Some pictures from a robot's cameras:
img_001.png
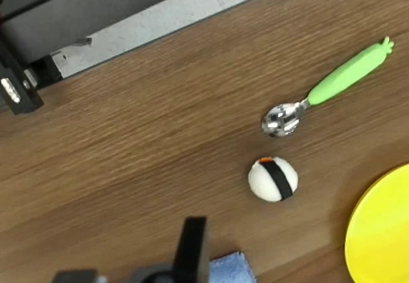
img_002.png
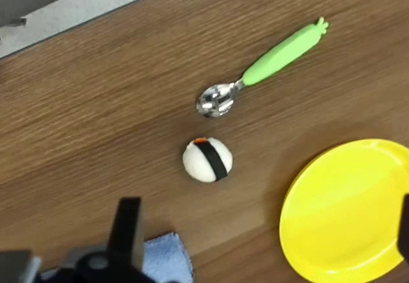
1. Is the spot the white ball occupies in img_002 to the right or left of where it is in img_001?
Left
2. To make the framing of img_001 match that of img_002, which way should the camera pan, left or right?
Right
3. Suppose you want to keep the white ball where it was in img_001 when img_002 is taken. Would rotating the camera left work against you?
No
